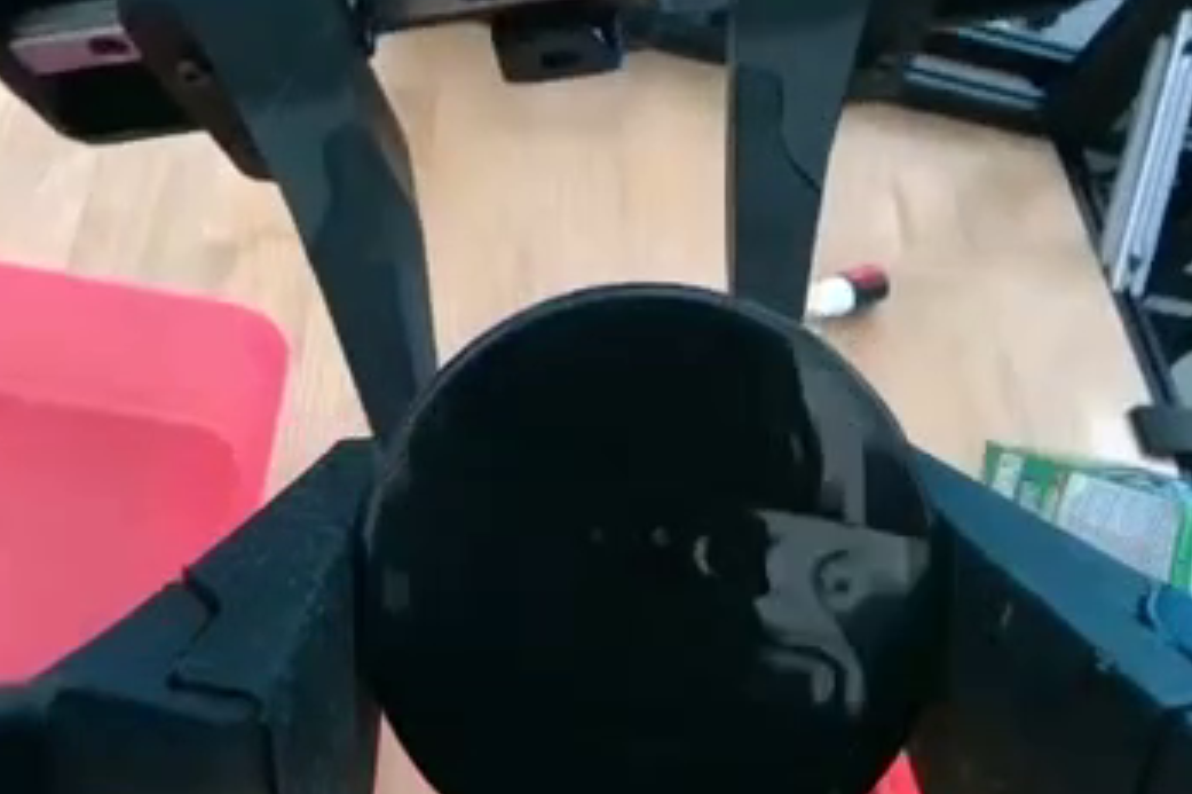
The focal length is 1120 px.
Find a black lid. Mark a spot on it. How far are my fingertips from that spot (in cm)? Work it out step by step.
Where the fingertips would meet: pixel (631, 481), depth ≈ 11.0 cm
Black lid: pixel (644, 568), depth ≈ 8.0 cm
Forward = object depth - fingertip depth = 8.0 - 11.0 = -3.0 cm
Right of the fingertips ≈ -0.2 cm
Down from the fingertips ≈ 0.1 cm
Straight-line distance = √(forward² + right² + down²) = √((-3.0)² + (-0.2)² + 0.1²) = 3.0 cm
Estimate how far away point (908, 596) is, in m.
0.081
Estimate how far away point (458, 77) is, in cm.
55.0
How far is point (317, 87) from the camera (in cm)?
15.2
